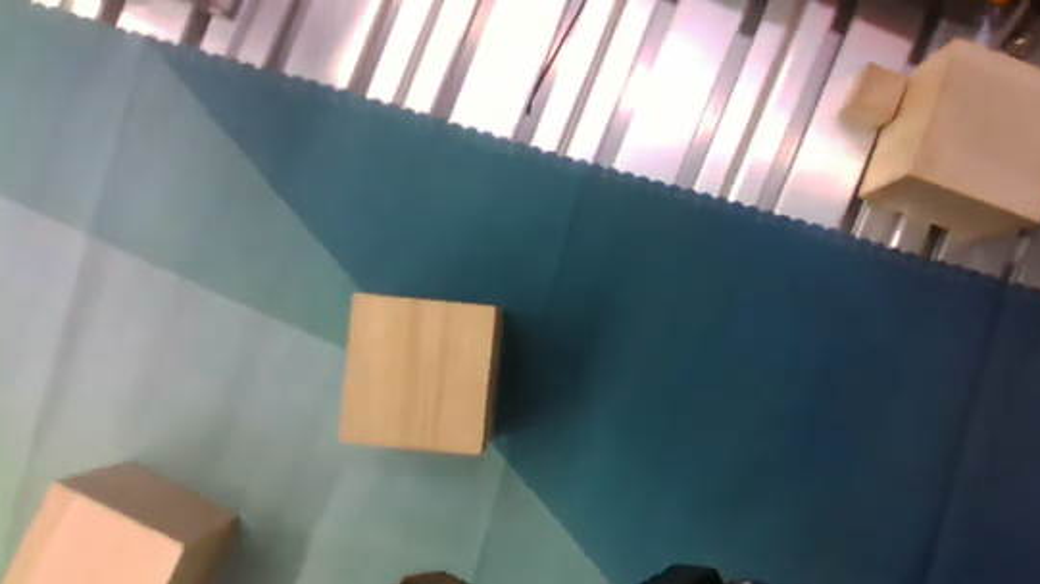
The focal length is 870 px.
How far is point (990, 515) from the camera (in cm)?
40.5
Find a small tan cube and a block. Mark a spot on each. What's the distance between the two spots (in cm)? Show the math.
Small tan cube: pixel (973, 143), depth ≈ 34.7 cm
Block: pixel (118, 558), depth ≈ 34.3 cm
Difference in the image plane ≈ 37.6 cm
Depth difference = 34.7 − 34.3 = 0.4 cm
Distance = √(difference in the image plane² + depth difference²) = √(37.6² + 0.4²) = 37.6 cm
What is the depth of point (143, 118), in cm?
40.1
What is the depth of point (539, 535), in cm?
40.3
